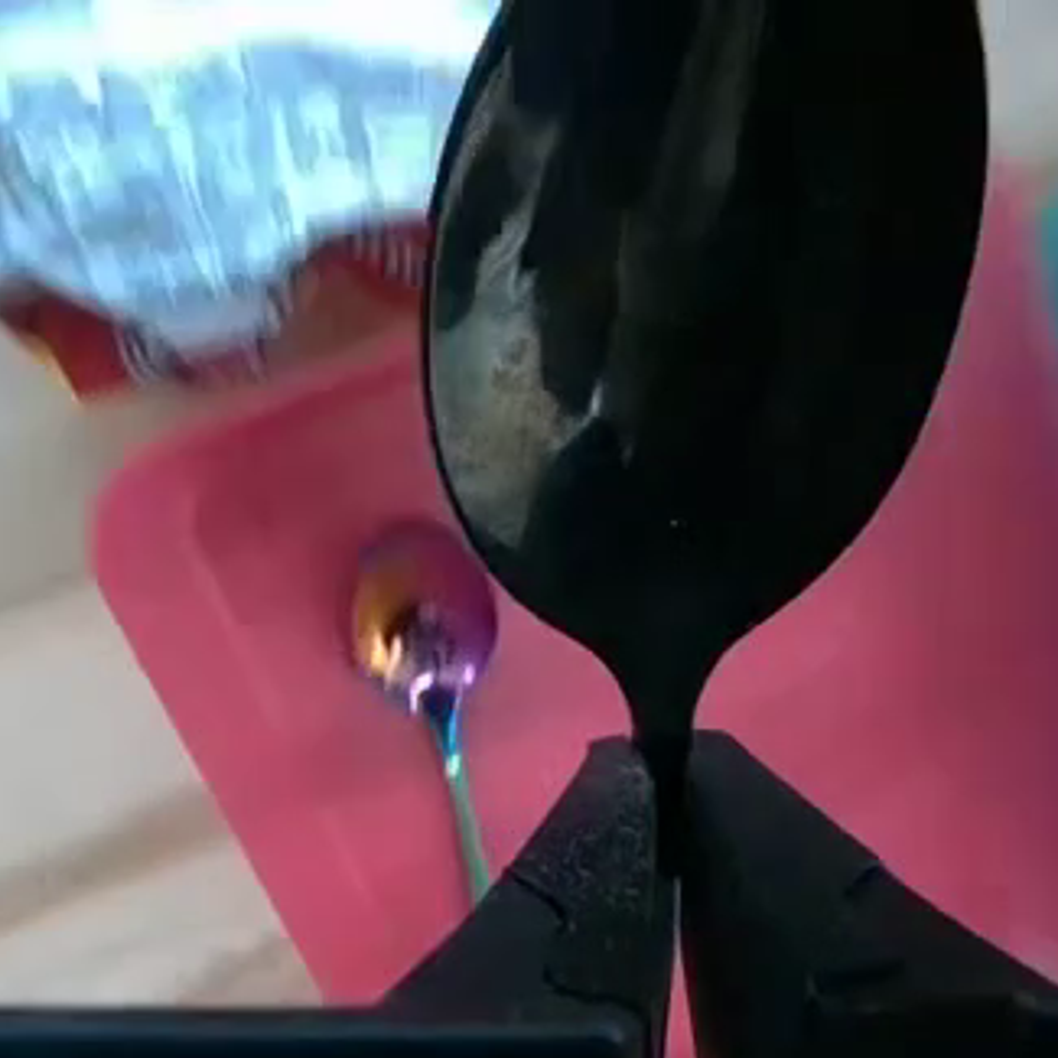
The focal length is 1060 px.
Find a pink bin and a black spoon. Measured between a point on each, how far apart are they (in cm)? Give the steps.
Pink bin: at (935, 688), depth ≈ 29.8 cm
Black spoon: at (717, 161), depth ≈ 8.6 cm
Gap in the image plane ≈ 11.4 cm
Depth gap = 29.8 - 8.6 = 21.2 cm
Distance = √(gap in the image plane² + depth gap²) = √(11.4² + 21.2²) = 24.1 cm
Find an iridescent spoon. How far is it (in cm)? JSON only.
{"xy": [421, 597], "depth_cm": 25.0}
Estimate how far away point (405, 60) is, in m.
0.19
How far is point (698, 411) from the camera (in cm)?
9.2
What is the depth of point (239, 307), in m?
0.17
